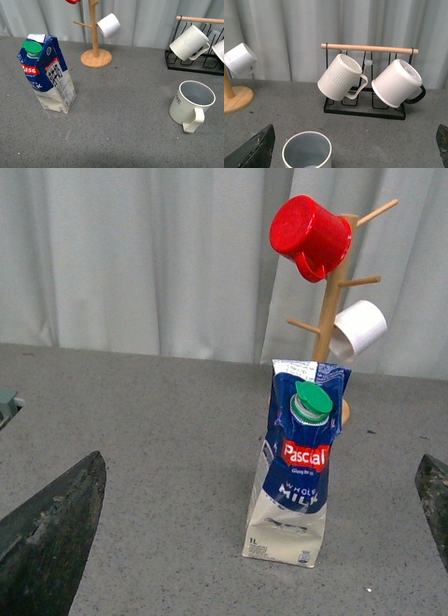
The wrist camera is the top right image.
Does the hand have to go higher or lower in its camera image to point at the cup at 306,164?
down
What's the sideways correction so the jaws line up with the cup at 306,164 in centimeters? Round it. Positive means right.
-7
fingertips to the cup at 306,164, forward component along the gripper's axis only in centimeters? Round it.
19
